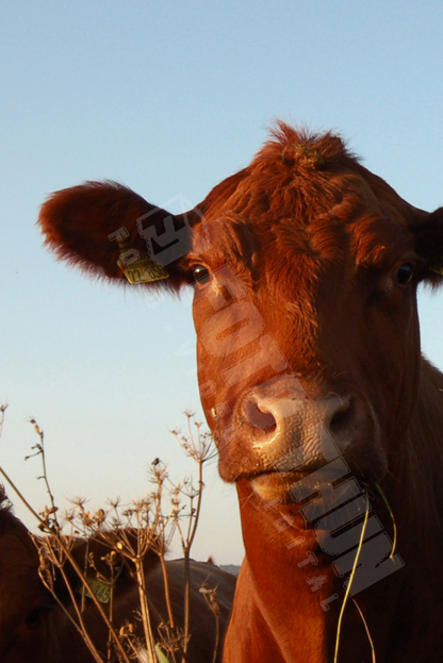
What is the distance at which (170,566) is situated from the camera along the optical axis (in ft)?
24.2

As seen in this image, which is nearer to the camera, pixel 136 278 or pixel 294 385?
pixel 294 385

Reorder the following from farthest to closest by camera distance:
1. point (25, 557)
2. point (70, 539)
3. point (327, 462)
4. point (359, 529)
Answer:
1. point (25, 557)
2. point (70, 539)
3. point (359, 529)
4. point (327, 462)

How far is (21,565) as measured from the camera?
5471 millimetres

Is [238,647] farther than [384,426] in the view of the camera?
Yes

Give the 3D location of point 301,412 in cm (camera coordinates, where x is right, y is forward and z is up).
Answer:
(25, 302, -25)

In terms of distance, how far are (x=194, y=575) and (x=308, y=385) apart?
4.25 metres

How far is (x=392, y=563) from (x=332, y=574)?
27 cm

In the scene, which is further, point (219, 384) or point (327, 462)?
point (219, 384)

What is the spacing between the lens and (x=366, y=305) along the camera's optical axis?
11.8ft

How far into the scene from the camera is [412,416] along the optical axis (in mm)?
4171

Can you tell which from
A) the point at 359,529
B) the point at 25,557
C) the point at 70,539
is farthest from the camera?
the point at 25,557

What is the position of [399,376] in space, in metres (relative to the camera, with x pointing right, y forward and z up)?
(0.66, 3.66, -0.16)

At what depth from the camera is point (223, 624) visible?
6354mm

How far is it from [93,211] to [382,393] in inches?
61.7

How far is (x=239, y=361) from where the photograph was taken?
3.50 meters

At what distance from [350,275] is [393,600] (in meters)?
1.29

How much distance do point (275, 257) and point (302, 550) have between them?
1.08 metres

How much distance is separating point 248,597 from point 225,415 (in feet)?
4.17

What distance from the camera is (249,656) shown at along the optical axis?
425 centimetres

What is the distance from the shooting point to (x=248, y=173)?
13.2 feet

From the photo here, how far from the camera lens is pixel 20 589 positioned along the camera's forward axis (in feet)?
17.7

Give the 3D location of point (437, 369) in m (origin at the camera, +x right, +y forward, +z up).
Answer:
(1.05, 4.82, -0.19)
